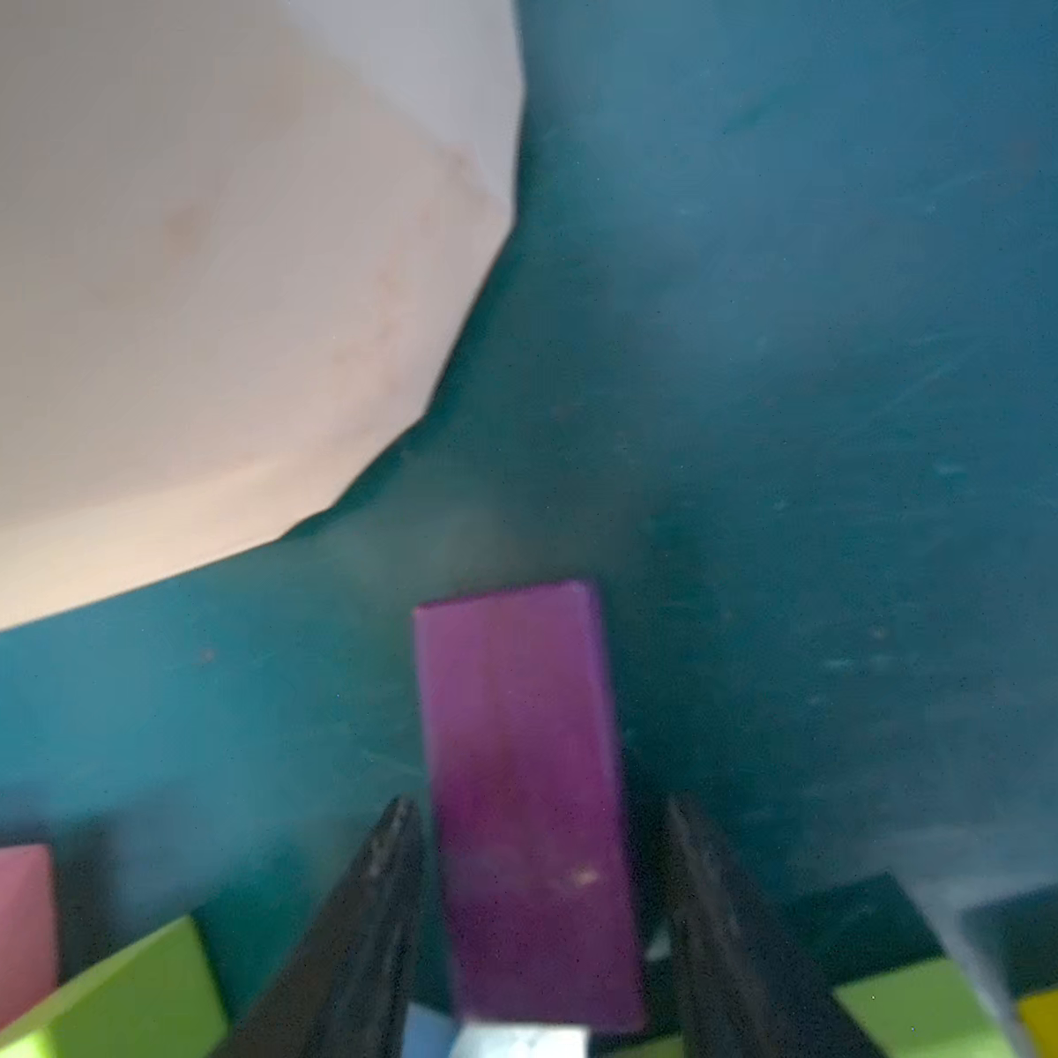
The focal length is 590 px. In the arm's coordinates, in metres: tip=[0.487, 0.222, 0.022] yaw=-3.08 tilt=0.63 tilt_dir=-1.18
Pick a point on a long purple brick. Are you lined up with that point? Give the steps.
Long purple brick: pixel (517, 733)
Spot straight below the gripper: (533, 837)
Gap right in the picture ~ 0.000 m
Gap up in the picture ~ 0.018 m
Picture right, in the arm's axes = (cos(yaw), sin(yaw)) = (cos(-3.08), sin(-3.08)) = (-0.998, -0.062)
Picture up, in the arm's axes = (-sin(yaw), cos(yaw)) = (0.062, -0.998)
Move = gap right * picture right + gap up * picture up = 0.000 * (-0.998, -0.062) + 0.018 * (0.062, -0.998) = (0.001, -0.018) m
Goal = tip + move = (0.487, 0.222) + (0.001, -0.018) = (0.488, 0.204) m
Distance to move = sqrt(0.001**2 + (-0.018)**2) = 0.018 m
Lined up (within 0.02 m)? 0.018 < 0.02, so yes
